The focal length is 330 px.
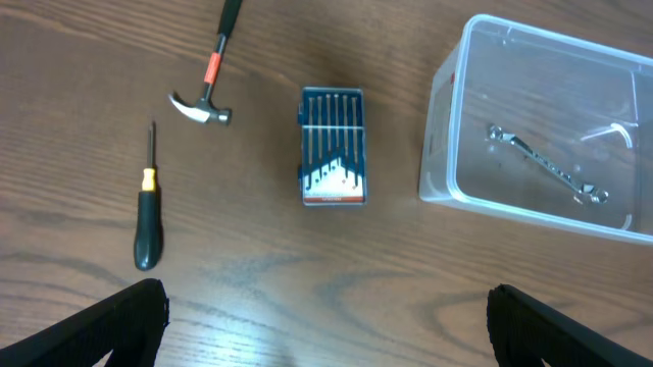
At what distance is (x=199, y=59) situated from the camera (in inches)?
14.51

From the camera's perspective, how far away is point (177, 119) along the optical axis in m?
0.354

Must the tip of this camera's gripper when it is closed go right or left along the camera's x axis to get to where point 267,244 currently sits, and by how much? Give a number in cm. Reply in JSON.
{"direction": "left", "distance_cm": 6.3}

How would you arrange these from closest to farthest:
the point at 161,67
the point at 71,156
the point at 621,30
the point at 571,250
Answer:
1. the point at 71,156
2. the point at 161,67
3. the point at 571,250
4. the point at 621,30

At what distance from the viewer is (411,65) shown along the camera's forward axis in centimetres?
40.5

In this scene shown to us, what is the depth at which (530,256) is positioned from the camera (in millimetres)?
386

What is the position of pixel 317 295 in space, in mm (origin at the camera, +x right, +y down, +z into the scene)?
(-12, 116, 345)

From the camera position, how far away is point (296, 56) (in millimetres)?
386

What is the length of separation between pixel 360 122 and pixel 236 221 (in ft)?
0.563

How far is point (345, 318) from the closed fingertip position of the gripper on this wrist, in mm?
273

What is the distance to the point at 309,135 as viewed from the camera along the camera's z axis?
1.187 feet

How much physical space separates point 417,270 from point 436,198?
0.283ft

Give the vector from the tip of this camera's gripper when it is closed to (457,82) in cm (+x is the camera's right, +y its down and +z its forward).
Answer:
(11.7, -12.6, 20.4)

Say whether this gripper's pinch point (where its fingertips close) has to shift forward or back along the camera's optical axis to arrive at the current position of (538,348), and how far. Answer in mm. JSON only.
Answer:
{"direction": "back", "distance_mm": 21}

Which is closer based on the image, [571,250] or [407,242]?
[407,242]

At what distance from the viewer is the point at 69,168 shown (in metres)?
0.331

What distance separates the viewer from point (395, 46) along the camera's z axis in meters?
0.406

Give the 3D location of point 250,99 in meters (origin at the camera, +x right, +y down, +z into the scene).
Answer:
(-0.087, -0.094, 0.369)

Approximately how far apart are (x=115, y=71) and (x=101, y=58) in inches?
0.85

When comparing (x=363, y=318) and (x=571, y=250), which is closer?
(x=363, y=318)

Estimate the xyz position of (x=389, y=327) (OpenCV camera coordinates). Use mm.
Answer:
(64, 153, 350)

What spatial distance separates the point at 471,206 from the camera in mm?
305

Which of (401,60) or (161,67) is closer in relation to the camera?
(161,67)

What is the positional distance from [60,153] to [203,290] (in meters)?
0.201

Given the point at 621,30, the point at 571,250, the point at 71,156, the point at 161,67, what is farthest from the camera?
the point at 621,30

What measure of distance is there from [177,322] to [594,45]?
49.3cm

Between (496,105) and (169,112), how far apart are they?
384mm
